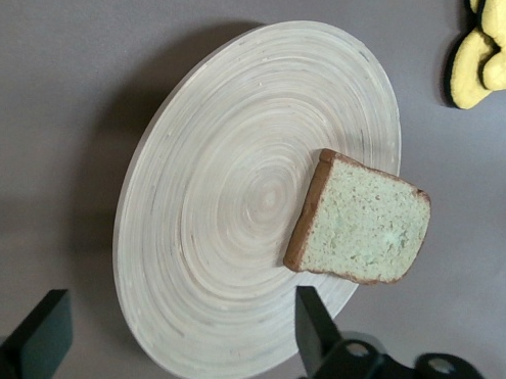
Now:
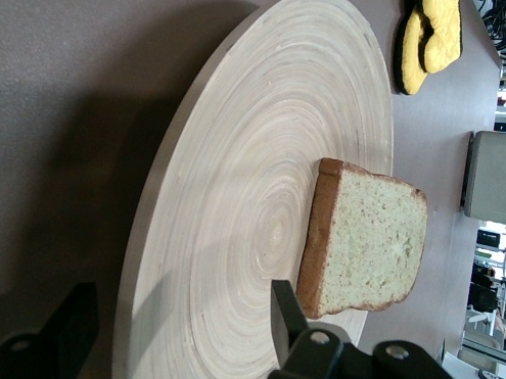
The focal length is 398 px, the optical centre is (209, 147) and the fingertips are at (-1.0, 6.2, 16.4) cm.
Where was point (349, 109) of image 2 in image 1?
[352, 112]
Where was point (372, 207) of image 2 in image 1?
[364, 196]
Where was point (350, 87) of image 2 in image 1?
[351, 93]
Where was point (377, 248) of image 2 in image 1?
[366, 231]
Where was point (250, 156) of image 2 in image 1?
[244, 135]
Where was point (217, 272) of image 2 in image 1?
[208, 209]
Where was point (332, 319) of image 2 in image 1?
[314, 277]
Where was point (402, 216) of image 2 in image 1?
[398, 209]
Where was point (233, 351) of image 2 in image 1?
[218, 272]
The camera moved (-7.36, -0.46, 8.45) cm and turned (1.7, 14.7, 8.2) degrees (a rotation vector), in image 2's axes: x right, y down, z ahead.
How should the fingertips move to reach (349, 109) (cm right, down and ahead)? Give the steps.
Match in image 1: (352, 112)
Lens distortion: small
With the camera's turn undone = (352, 112) rotated by (-1.7, -14.7, -8.2) degrees = (239, 114)
Parallax in x = 239 - 349 = -110 px
Pixels from centre = 239 - 209 = 30 px
Depth = (focal length · move right - pixels from centre · move ahead) / parallax = (398 · (-7.36) - 30 · 8.45) / (-110) = (-2929.28 - 253.5) / (-110) = -3182.78 / (-110) = 28.9 cm
Right of the camera = (x - centre x) · depth / focal length = (349 - 209) · 28.9 / 398 = 10.2 cm
Down from the camera = (y - centre y) · depth / focal length = (109 - 147) · 28.9 / 398 = -2.8 cm
Offset = (right, down, depth) - fingertips = (10.2, -2.8, 28.9) - (-1.0, 6.2, 16.4) = (11.2, -9.0, 12.5) cm
Would the fingertips close on that exact spot? no
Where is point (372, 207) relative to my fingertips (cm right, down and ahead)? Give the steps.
Match in image 1: (364, 196)
Lens distortion: small
With the camera's turn undone = (364, 196) rotated by (-1.7, -14.7, -8.2) degrees = (261, 190)
Parallax in x = 261 - 372 = -111 px
Pixels from centre = 261 - 209 = 52 px
Depth = (focal length · move right - pixels from centre · move ahead) / parallax = (398 · (-7.36) - 52 · 8.45) / (-111) = (-2929.28 - 439.4) / (-111) = -3368.68 / (-111) = 30.3 cm
Right of the camera = (x - centre x) · depth / focal length = (372 - 209) · 30.3 / 398 = 12.4 cm
Down from the camera = (y - centre y) · depth / focal length = (207 - 147) · 30.3 / 398 = 4.6 cm
Offset = (right, down, depth) - fingertips = (12.4, 4.6, 30.3) - (-1.0, 6.2, 16.4) = (13.4, -1.6, 13.9) cm
Would the fingertips close on that exact spot? no
